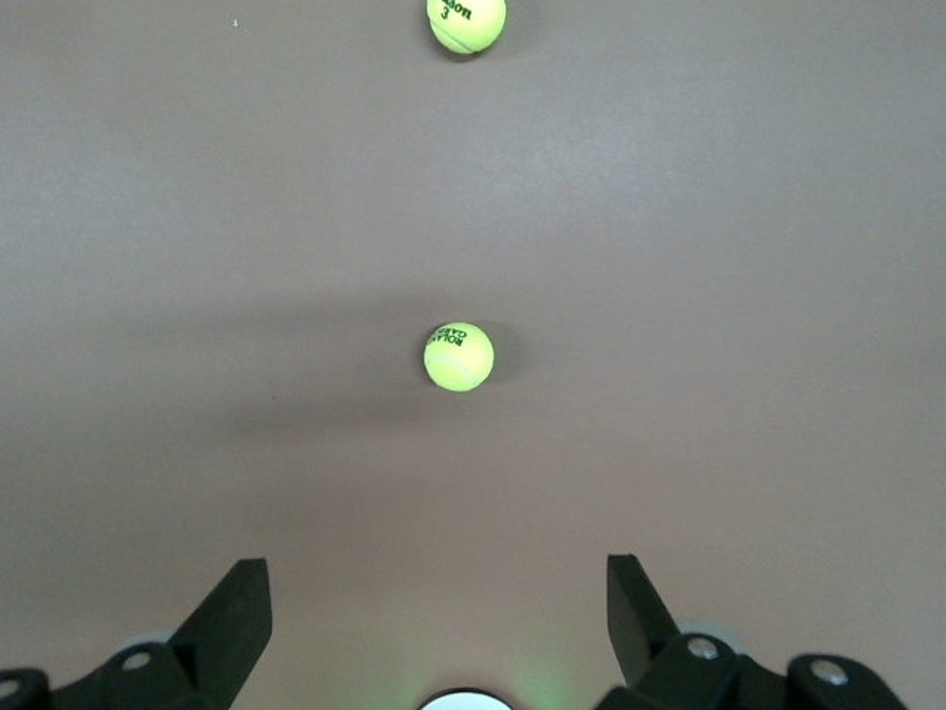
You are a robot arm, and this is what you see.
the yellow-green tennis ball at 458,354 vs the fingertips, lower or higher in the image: Higher.
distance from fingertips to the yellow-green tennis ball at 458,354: 38.1cm.
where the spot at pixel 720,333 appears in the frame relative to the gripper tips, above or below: Above.
